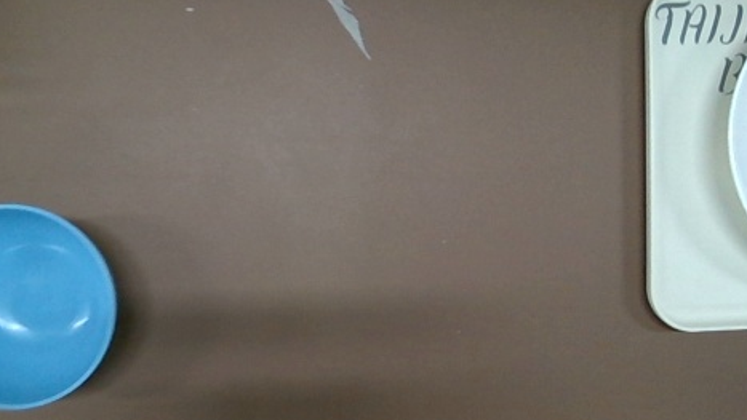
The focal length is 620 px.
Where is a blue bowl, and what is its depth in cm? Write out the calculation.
Location: (10, 291)
Edges: (9, 205), (9, 408)
Size in pixels = 408 - 205 = 203 px
True size ≈ 13.4 cm
Distance = focal length · true size / size in pixels = 620 · 13.4 / 203 = 40.9 cm
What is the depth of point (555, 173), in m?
0.463
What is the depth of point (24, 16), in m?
0.441
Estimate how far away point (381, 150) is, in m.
0.456
